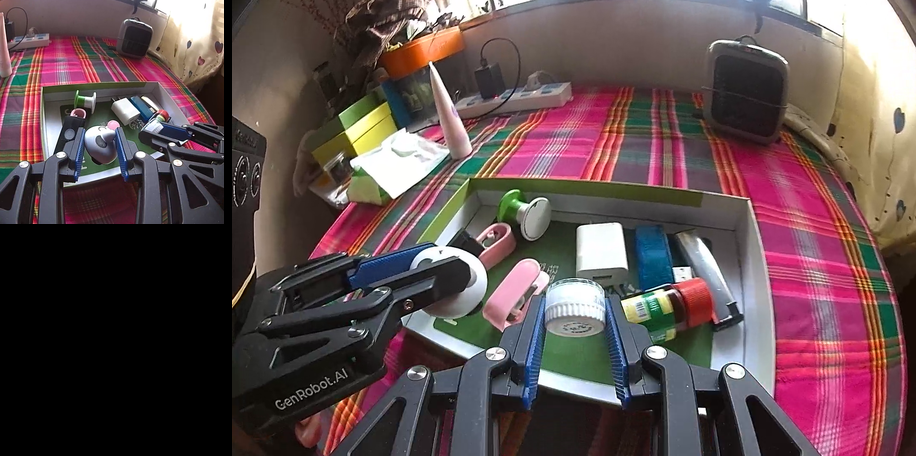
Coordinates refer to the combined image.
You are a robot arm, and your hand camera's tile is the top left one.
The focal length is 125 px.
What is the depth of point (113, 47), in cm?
44.9
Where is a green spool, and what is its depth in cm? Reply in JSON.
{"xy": [82, 100], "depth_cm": 18.6}
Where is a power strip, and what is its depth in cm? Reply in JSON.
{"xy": [18, 43], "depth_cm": 31.4}
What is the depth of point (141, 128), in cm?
20.1
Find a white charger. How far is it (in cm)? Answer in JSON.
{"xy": [125, 110], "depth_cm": 19.5}
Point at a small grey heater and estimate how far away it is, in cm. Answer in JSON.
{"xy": [134, 39], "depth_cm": 36.7}
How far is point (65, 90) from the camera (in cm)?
19.7
